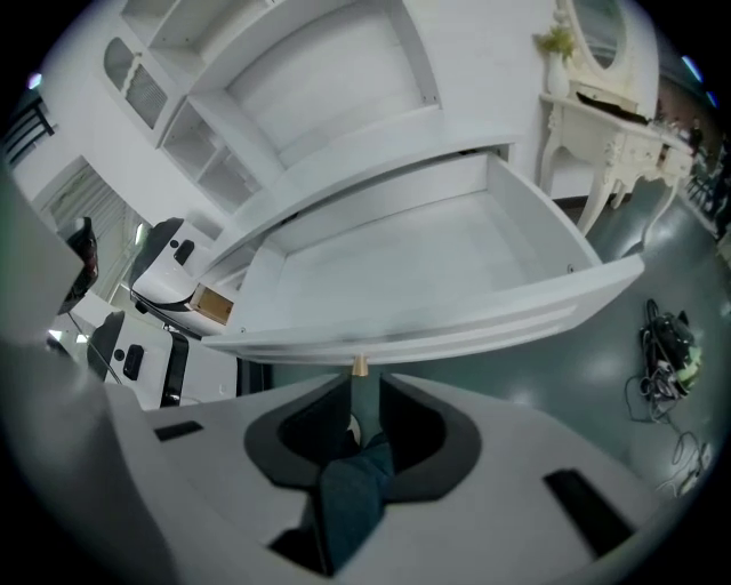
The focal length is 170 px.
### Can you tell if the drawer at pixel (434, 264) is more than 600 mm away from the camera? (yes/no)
No

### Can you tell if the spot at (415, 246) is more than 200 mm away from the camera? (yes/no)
Yes

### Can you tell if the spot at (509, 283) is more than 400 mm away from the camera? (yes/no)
No

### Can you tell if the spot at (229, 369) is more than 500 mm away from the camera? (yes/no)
Yes

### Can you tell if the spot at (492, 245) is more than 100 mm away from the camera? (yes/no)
Yes

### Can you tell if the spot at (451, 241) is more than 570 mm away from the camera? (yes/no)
No

